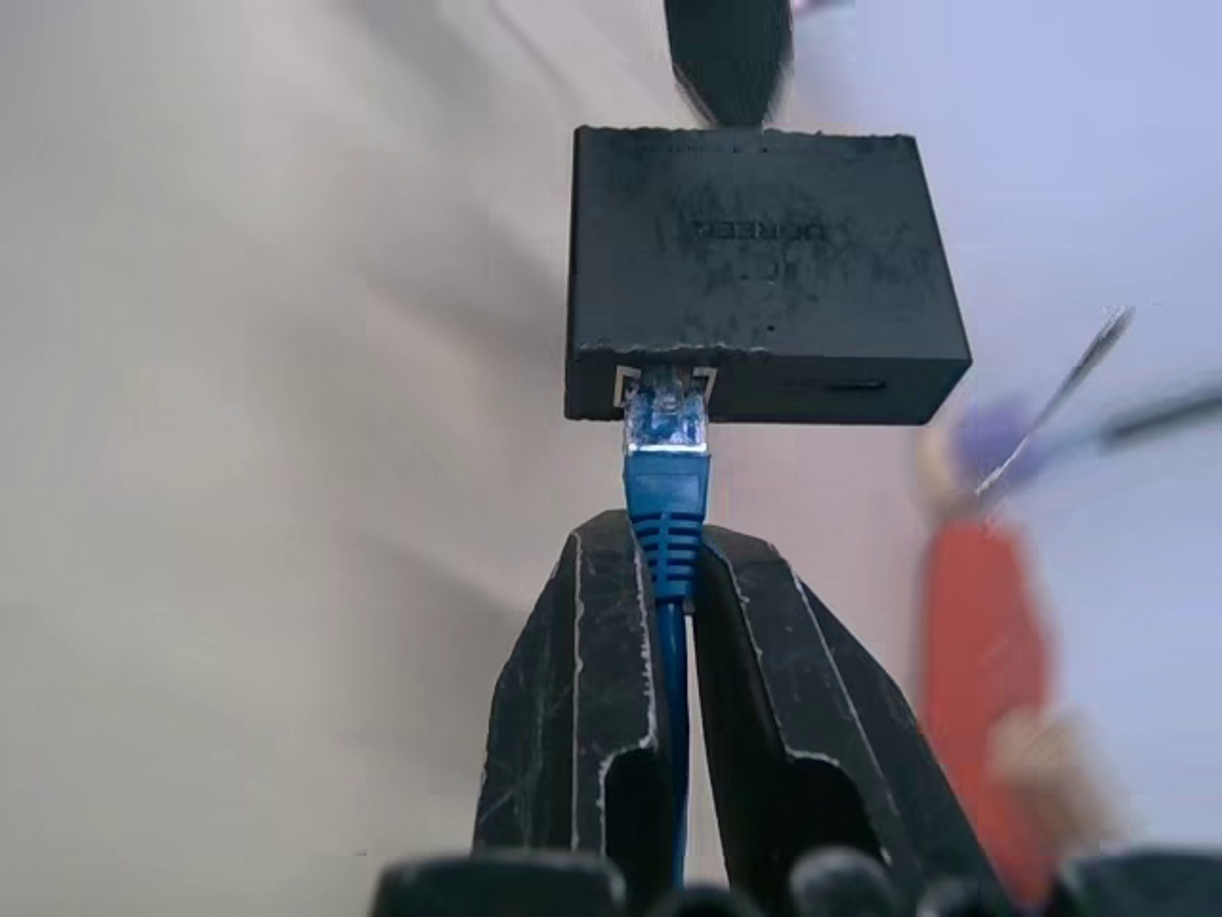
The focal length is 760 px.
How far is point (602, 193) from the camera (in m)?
0.12
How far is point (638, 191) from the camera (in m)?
0.12
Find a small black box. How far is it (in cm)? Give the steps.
Pixel: (774, 258)
Edges: (569, 273), (949, 279)
Apparent span = sqrt((949 - 569)^2 + (279 - 273)^2) = 380 px
Physical span ≈ 5.7 cm
Distance = focal length * physical span / apparent span = 760 * 5.7 / 380 = 11.4 cm
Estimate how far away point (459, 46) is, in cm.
29.1
